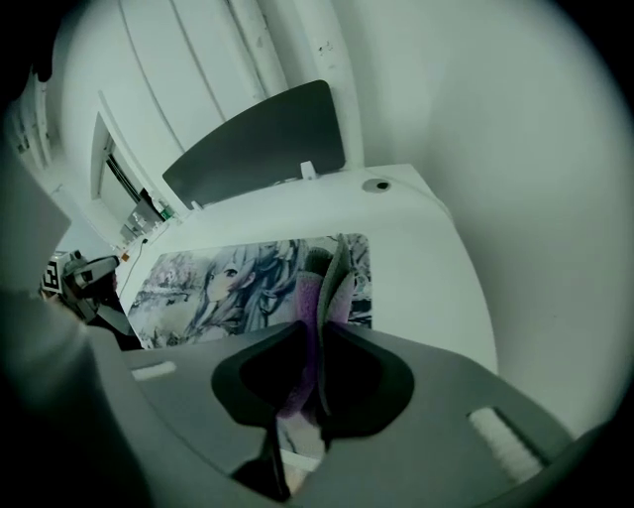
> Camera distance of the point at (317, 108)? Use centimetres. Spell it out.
Twenty-eight centimetres.
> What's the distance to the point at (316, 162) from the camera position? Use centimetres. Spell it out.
Forty centimetres.
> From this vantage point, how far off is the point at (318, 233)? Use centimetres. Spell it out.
Twenty-seven centimetres.
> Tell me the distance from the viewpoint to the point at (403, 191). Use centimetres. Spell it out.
Twenty-nine centimetres.
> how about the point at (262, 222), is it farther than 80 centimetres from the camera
No.
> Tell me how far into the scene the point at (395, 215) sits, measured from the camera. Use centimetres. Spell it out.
Twenty-five centimetres.
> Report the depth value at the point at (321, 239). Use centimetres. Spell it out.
Twenty-six centimetres.
